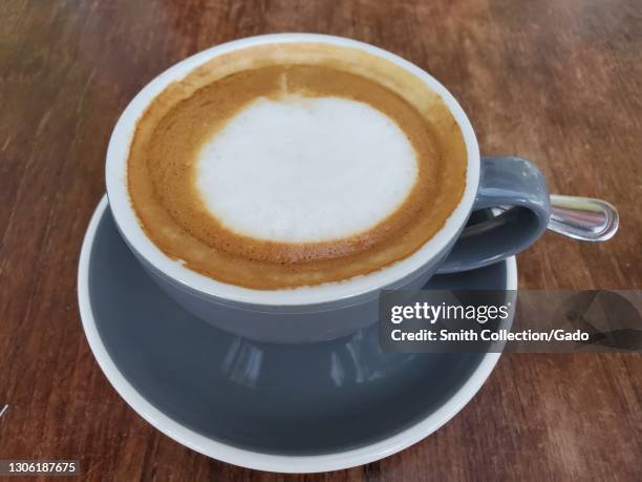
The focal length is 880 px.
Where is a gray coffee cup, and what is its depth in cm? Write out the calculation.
Position in the image: (355, 292)
Endpoints: (125, 238), (547, 219)
Size in pixels = sqrt((547 - 125)**2 + (238 - 219)**2) = 422 px
True size ~ 12.1 cm
Depth = focal length * true size / size in pixels = 880 * 12.1 / 422 = 25.2 cm
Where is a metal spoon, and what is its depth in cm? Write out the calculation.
Position in the image: (583, 217)
Endpoints: (551, 211), (618, 226)
Size in pixels = sqrt((618 - 551)**2 + (226 - 211)**2) = 69 px
True size ~ 2.4 cm
Depth = focal length * true size / size in pixels = 880 * 2.4 / 69 = 30.6 cm
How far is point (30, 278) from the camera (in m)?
0.30
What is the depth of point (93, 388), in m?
0.28
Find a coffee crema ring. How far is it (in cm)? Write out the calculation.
Position in the image: (303, 219)
Endpoints: (127, 175), (464, 153)
Size in pixels = sqrt((464 - 127)**2 + (175 - 153)**2) = 338 px
True size ~ 10.4 cm
Depth = focal length * true size / size in pixels = 880 * 10.4 / 338 = 27.1 cm
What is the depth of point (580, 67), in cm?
37.3
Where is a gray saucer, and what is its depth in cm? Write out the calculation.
Position in the image: (261, 372)
Endpoints: (85, 328), (459, 406)
Size in pixels = sqrt((459 - 85)**2 + (406 - 328)**2) = 382 px
True size ~ 11.6 cm
Depth = focal length * true size / size in pixels = 880 * 11.6 / 382 = 26.7 cm
